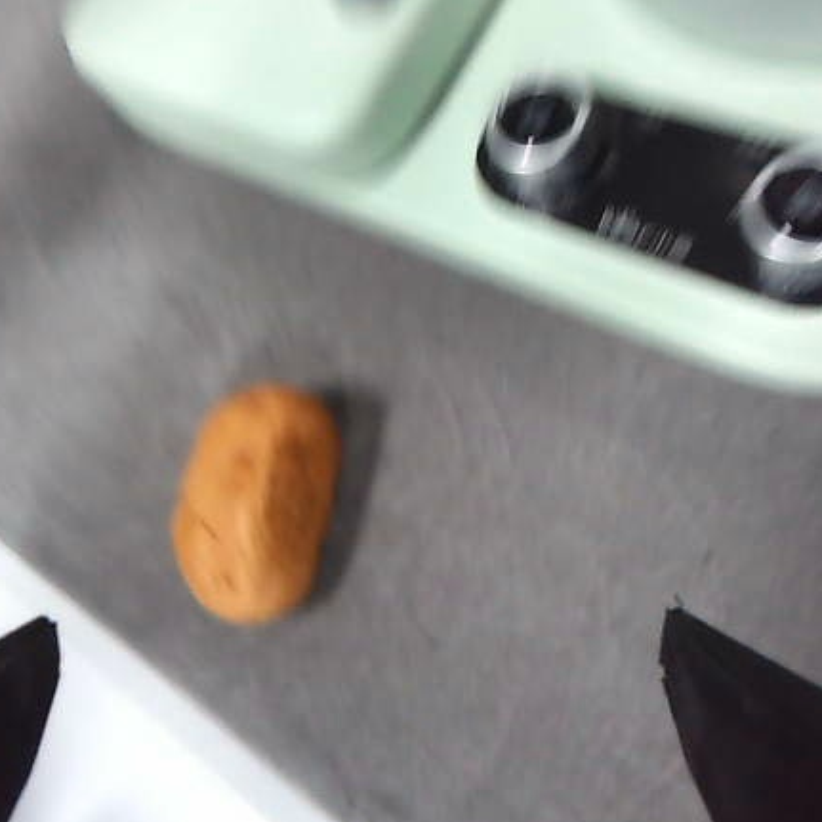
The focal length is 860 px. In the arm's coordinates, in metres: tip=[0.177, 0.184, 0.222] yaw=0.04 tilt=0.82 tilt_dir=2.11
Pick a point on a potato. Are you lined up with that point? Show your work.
Potato: at (250, 519)
Spot straight below the gripper: (622, 692)
Error right in the picture: about -0.116 m
Error up in the picture: about 0.059 m
Picture right, in the arm's axes = (cos(yaw), sin(yaw)) = (cos(0.04), sin(0.04)) = (0.999, 0.040)
Picture up, in the arm's axes = (-sin(yaw), cos(yaw)) = (-0.040, 0.999)
Move = error right * picture right + error up * picture up = -0.116 * (0.999, 0.040) + 0.059 * (-0.040, 0.999) = (-0.118, 0.054) m
New position = tip + move = (0.177, 0.184) + (-0.118, 0.054) = (0.059, 0.238) m
Distance to move = sqrt((-0.118)^2 + 0.054^2) = 0.130 m
Lined up (within 0.02 m)? 0.130 >= 0.02, so no
